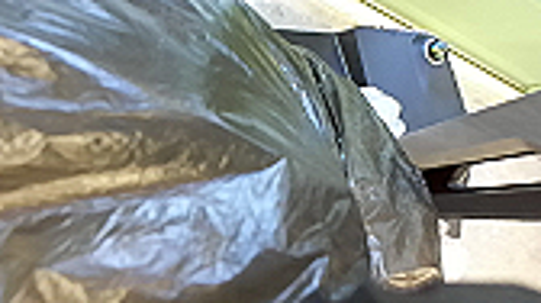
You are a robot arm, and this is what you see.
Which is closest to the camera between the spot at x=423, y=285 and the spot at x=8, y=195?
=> the spot at x=8, y=195
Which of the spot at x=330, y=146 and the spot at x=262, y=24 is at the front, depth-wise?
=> the spot at x=330, y=146
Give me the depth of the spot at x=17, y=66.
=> 9.6 cm
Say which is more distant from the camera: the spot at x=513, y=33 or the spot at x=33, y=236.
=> the spot at x=513, y=33
